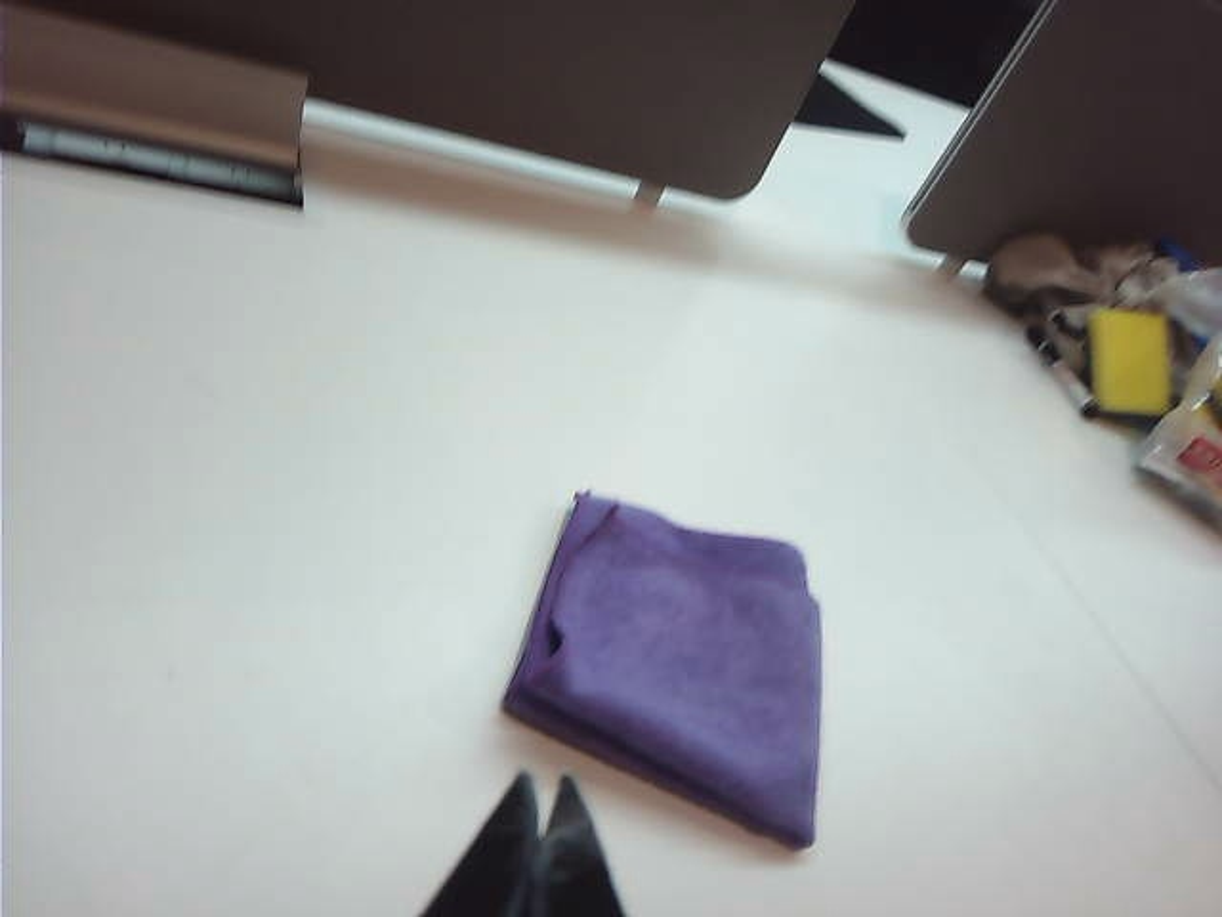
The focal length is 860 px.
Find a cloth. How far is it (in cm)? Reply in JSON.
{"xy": [678, 660], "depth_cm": 42.6}
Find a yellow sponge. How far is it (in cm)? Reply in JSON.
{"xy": [1131, 362], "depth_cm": 86.5}
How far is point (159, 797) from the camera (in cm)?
30.7
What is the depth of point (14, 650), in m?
0.324
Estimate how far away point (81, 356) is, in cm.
43.8
